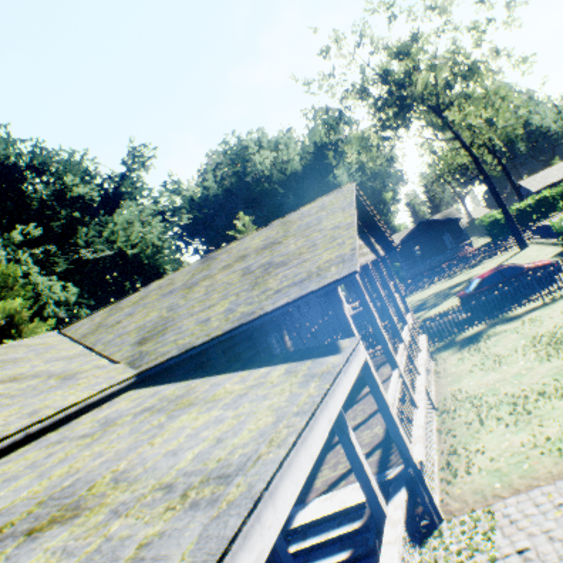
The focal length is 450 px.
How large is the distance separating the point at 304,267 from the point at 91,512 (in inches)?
217

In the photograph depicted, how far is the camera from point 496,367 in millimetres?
13214

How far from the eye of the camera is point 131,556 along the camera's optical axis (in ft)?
9.47

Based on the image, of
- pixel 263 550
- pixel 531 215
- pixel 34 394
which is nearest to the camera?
pixel 263 550

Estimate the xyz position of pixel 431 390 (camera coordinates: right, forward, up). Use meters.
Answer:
(4.61, 13.64, -3.26)

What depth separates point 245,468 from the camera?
361 centimetres

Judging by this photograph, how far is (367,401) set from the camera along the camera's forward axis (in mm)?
12873

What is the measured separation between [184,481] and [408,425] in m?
6.34

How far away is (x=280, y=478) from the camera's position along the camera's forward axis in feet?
11.9

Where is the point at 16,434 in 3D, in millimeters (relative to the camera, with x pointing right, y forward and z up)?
(-3199, 6369, -1840)

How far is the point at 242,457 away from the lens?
3856mm

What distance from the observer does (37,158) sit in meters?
41.8

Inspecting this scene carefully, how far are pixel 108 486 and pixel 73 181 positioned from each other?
149 ft

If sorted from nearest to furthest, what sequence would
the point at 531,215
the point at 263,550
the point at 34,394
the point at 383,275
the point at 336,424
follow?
1. the point at 263,550
2. the point at 336,424
3. the point at 34,394
4. the point at 383,275
5. the point at 531,215

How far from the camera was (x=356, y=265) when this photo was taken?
7.31 metres

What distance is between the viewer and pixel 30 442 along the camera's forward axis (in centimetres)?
659

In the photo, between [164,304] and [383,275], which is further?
[383,275]

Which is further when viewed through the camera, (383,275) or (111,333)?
(383,275)

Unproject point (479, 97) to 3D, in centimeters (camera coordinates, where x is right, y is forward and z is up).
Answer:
(2921, 6129, 2710)

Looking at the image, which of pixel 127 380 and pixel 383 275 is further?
pixel 383 275

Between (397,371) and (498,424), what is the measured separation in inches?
102

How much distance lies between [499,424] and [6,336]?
98.1 feet

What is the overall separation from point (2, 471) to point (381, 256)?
45.8ft
